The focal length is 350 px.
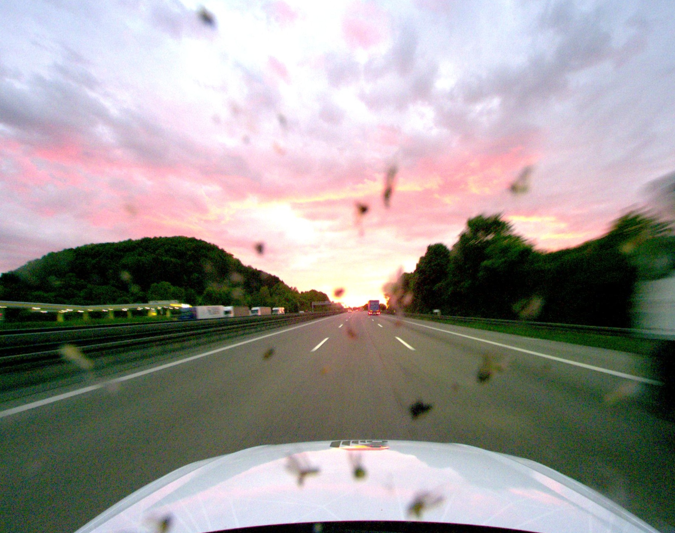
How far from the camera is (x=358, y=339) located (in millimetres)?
17930

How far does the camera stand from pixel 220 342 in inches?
682

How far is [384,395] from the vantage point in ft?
19.9

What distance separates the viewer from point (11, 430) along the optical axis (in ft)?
15.3

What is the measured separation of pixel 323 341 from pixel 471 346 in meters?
7.03

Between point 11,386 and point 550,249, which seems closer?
point 11,386

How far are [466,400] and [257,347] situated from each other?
1050 cm

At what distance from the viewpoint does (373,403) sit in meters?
5.61

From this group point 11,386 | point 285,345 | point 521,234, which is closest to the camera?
point 11,386

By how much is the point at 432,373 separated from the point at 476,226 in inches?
1399

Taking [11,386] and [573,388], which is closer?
[573,388]

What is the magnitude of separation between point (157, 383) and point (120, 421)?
2938 mm

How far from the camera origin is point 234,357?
11.6 m

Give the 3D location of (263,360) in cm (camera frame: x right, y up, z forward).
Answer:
(-226, -288, 1079)

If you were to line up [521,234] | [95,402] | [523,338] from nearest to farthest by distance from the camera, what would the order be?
[95,402] → [523,338] → [521,234]

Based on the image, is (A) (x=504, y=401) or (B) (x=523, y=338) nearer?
(A) (x=504, y=401)

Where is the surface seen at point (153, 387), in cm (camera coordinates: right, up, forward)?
(-380, -248, 729)

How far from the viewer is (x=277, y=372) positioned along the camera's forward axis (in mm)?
8814

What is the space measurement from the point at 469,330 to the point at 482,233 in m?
19.4

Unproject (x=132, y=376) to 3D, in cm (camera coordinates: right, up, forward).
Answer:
(-492, -263, 854)

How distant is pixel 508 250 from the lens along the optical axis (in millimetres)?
33133

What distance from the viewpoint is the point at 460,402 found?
5.54 meters

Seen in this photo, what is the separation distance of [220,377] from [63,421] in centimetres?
339
